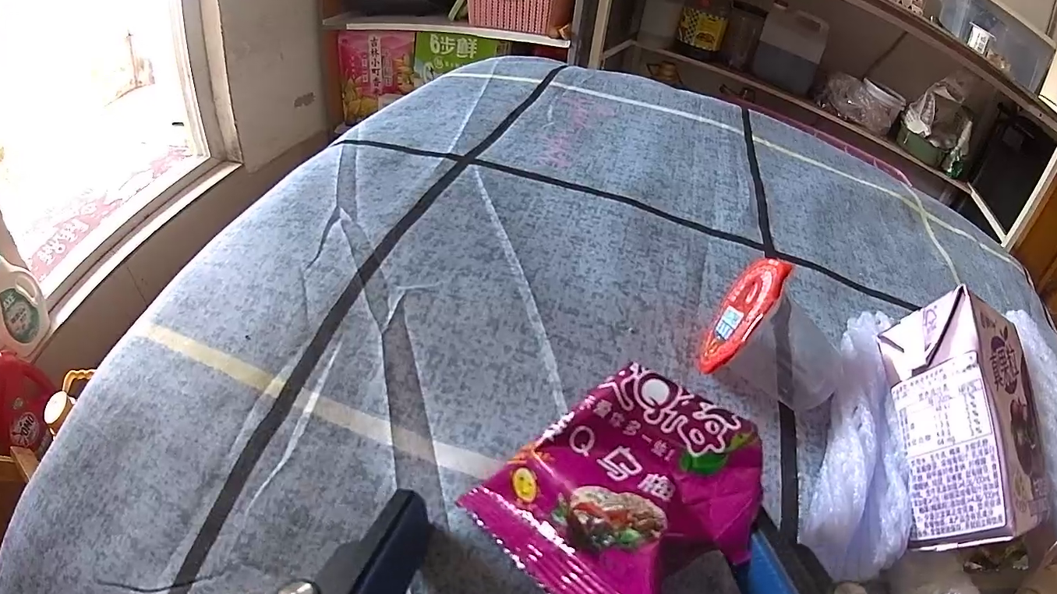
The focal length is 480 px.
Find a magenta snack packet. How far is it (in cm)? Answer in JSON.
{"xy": [645, 479], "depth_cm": 10.0}
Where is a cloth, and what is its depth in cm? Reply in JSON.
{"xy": [501, 239], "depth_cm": 19.4}
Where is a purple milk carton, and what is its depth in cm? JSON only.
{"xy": [956, 365], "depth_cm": 9.8}
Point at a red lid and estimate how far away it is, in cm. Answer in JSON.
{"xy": [753, 295], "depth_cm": 14.8}
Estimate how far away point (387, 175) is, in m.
0.213
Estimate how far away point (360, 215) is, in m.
0.189
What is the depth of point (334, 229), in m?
0.181
